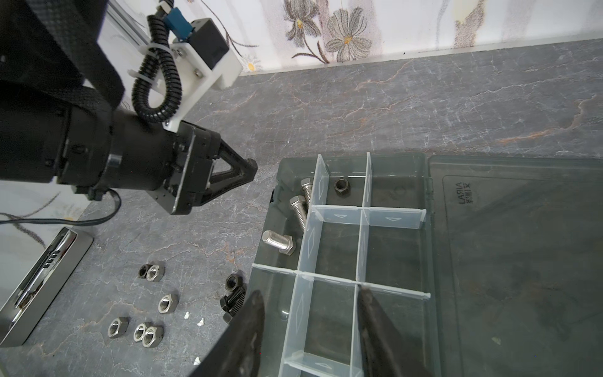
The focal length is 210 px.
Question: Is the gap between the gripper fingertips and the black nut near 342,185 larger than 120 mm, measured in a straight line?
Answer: yes

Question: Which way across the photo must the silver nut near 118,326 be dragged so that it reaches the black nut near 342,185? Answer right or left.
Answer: right

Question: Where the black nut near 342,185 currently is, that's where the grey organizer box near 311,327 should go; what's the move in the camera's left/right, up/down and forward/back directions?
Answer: 49 mm right; 156 mm up; 67 mm forward

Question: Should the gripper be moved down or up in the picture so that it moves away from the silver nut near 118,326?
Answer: up

